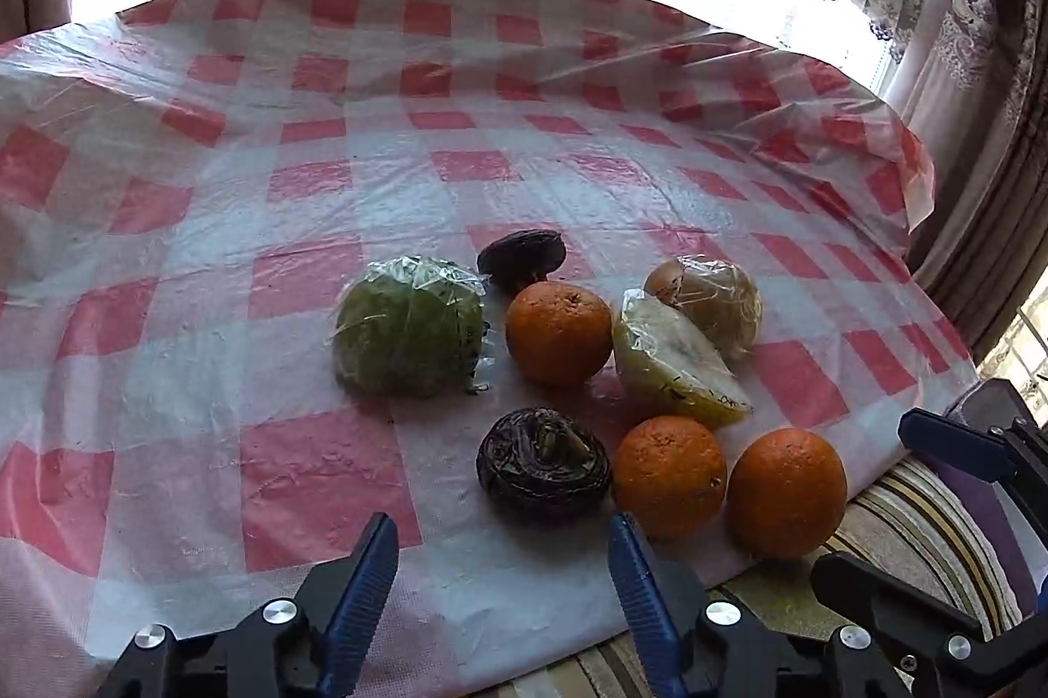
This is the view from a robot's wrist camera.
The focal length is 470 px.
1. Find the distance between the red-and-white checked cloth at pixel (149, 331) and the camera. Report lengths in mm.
168 millimeters.
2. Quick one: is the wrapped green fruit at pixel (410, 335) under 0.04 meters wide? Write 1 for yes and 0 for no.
0
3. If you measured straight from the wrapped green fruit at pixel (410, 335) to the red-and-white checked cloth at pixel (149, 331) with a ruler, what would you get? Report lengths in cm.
Roughly 13.6 centimeters.
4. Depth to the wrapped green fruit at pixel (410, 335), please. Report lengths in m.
Its depth is about 0.151 meters.
